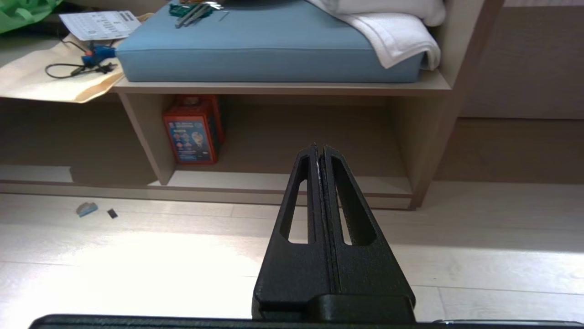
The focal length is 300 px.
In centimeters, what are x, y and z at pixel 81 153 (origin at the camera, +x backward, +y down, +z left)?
(-107.6, -5.0, 78.2)

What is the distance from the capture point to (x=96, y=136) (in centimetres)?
114.3

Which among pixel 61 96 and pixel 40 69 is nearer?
pixel 61 96

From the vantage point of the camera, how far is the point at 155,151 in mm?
879

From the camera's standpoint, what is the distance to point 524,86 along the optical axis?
1.178 metres

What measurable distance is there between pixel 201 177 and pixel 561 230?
1115 millimetres

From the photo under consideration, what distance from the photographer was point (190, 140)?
951mm

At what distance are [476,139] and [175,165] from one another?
1147mm

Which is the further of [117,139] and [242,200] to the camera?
[117,139]

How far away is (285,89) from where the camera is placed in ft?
2.291

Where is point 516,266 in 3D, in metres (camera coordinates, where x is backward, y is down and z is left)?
(-0.804, 0.270, -0.604)

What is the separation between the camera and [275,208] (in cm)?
95.1

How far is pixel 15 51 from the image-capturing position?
2.887 ft

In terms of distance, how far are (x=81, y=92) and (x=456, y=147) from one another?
1.220 m

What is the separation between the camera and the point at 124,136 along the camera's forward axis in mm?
1133

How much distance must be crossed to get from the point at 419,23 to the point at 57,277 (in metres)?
1.138

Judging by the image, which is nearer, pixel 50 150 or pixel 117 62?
pixel 117 62

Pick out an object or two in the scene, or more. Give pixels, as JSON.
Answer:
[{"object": "shoe shelf", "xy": [283, 183]}]
